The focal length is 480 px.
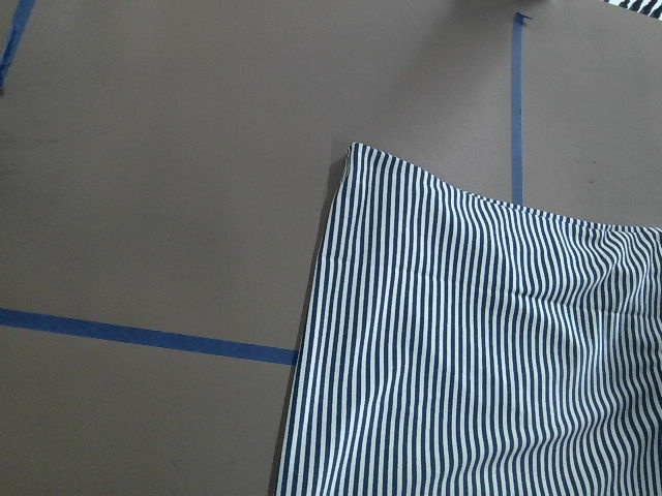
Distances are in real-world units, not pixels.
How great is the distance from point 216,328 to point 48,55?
0.755 ft

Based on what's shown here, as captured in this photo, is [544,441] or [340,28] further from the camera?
[340,28]

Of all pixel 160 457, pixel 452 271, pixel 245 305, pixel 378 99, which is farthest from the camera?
pixel 378 99

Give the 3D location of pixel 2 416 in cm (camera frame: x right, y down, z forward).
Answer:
(-18.8, 9.5, 27.3)

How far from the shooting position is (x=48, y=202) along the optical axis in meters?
0.31

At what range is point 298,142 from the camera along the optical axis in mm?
367

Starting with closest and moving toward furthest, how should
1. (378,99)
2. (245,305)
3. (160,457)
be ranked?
1. (160,457)
2. (245,305)
3. (378,99)

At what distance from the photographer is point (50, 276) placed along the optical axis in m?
0.30

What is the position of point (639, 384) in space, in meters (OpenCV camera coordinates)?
(0.236, 0.103, 0.367)

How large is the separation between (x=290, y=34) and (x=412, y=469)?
1.117 ft

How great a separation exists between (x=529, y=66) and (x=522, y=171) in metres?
0.11

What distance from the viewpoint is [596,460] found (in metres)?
0.34

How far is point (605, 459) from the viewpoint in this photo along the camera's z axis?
0.34 metres

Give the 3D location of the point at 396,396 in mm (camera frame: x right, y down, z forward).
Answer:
(44, 99, 326)

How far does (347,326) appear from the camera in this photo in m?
0.33

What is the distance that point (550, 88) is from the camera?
0.44m

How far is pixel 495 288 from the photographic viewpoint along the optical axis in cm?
36.3

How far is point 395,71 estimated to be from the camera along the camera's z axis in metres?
0.41

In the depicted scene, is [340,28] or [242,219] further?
[340,28]

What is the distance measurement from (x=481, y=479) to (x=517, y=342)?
0.326 feet

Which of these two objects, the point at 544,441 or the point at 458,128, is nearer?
the point at 544,441

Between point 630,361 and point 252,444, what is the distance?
11.45 inches

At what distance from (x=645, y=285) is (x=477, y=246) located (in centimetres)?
15.3
